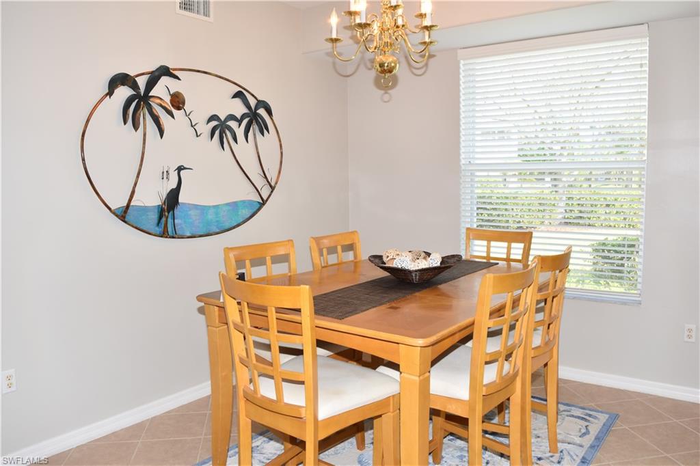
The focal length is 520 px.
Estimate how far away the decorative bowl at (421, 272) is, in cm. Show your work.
Endpoints: (368, 259), (462, 259)
Real span ≈ 46.2 cm
Span in the image = 462 − 368 = 94 px
Distance = focal length × real span ÷ span in the image = 520 × 46.2 ÷ 94 = 255.6 cm
